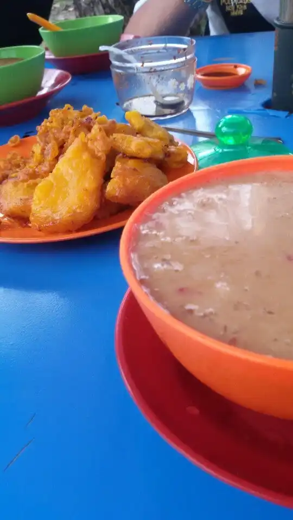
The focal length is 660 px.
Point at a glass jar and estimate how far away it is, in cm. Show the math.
Pixel: (154, 75)
Edges: (111, 71), (195, 77)
Size in the image = √((195 − 111)² + (77 − 71)²) = 84 px
True size ≈ 11.4 cm
Distance from the camera = focal length × true size / size in the image = 660 × 11.4 / 84 = 89.6 cm
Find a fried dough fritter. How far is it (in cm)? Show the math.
Pixel: (70, 190)
Edges: (46, 231), (91, 152)
Size in the image = √((91 − 46)² + (231 − 152)²) = 91 px
True size ≈ 8.9 cm
Distance from the camera = focal length × true size / size in the image = 660 × 8.9 / 91 = 64.5 cm
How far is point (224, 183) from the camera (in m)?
0.569
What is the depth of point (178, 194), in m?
0.558
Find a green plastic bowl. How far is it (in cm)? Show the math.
Pixel: (83, 35)
Edges: (45, 43), (122, 26)
Size in the image = √((122 − 45)² + (43 − 26)²) = 79 px
True size ≈ 12.8 cm
Distance from the camera = focal length × true size / size in the image = 660 × 12.8 / 79 = 106.9 cm
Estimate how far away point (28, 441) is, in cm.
52.1
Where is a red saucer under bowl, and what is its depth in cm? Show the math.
Pixel: (81, 62)
Edges: (46, 60), (109, 63)
Size in the image = √((109 − 46)² + (63 − 60)²) = 63 px
True size ≈ 10.5 cm
Distance from the camera = focal length × true size / size in the image = 660 × 10.5 / 63 = 110.0 cm
